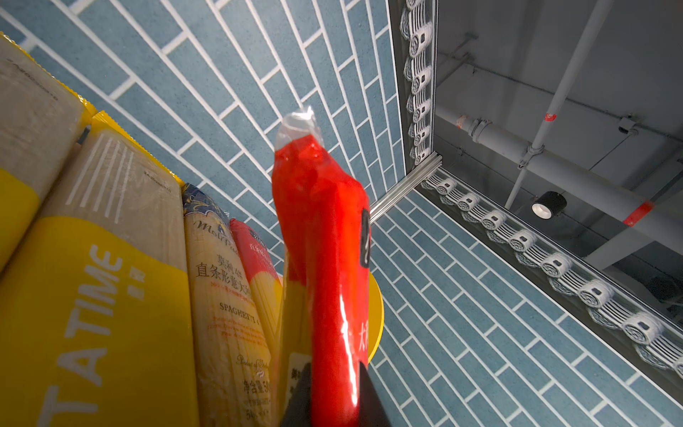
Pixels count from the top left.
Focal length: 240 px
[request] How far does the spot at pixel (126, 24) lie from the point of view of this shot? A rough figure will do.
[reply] Approximately 26 centimeters.
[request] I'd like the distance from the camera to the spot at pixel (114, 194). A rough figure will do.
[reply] Approximately 16 centimeters.
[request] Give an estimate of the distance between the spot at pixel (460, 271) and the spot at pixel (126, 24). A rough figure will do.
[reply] Approximately 72 centimeters.
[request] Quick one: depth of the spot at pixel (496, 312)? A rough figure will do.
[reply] Approximately 55 centimeters.
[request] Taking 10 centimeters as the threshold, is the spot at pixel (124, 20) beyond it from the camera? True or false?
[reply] True.
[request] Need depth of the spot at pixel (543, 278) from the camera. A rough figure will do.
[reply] Approximately 55 centimeters.
